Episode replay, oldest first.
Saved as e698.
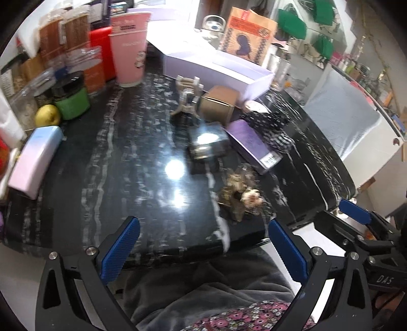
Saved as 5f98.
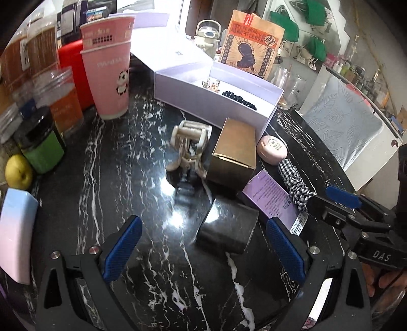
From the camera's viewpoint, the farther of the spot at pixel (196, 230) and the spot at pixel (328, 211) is the spot at pixel (196, 230).
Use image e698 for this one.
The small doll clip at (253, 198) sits 0.145 m from the camera.
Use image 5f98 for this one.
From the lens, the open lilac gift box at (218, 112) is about 0.236 m away.
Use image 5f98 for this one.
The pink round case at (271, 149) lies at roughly 0.215 m from the camera.
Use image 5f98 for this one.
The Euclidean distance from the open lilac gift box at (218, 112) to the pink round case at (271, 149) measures 0.100 m.
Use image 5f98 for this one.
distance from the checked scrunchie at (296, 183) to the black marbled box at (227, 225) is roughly 0.112 m
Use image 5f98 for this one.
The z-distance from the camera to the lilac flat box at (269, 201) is 0.166 m.
